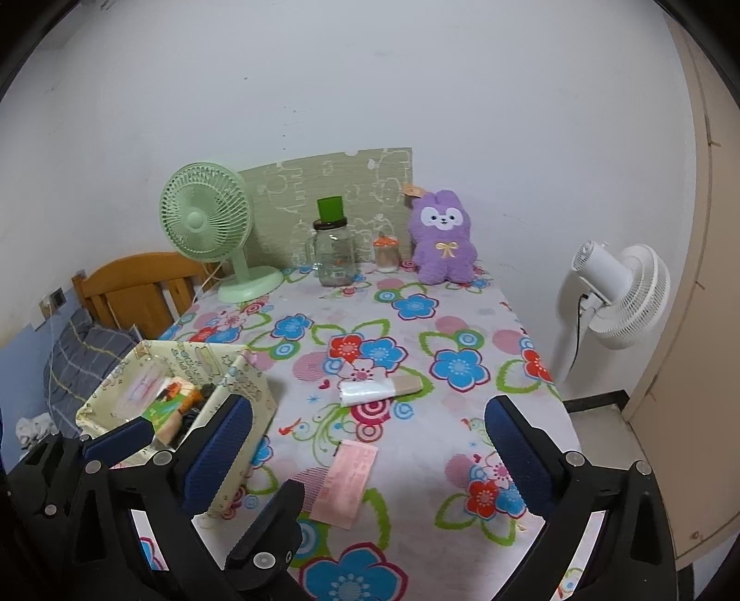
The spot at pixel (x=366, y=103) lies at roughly 51.2 cm from the camera.
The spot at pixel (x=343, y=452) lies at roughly 26.1 cm from the camera.
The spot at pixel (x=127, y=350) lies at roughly 75.9 cm from the camera.
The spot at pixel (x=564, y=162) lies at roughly 51.3 cm from the camera.
